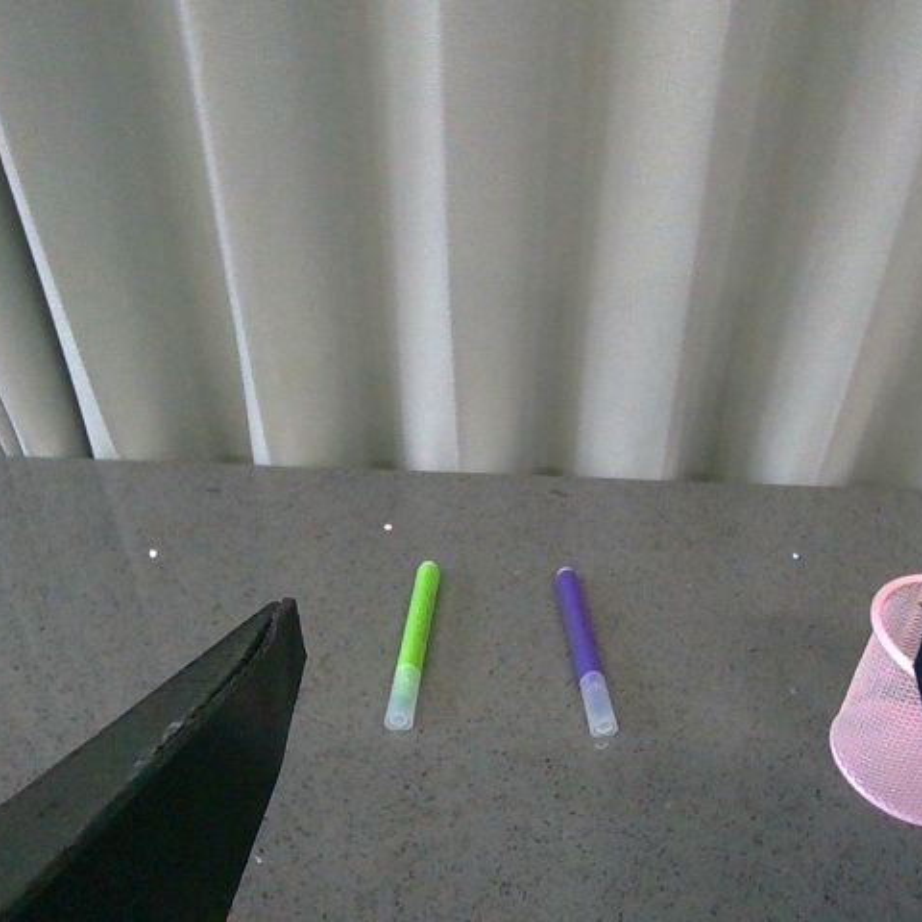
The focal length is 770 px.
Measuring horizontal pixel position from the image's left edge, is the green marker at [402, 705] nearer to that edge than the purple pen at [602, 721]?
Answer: yes
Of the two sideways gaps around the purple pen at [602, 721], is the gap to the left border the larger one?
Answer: yes
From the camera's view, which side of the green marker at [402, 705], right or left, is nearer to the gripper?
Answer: right
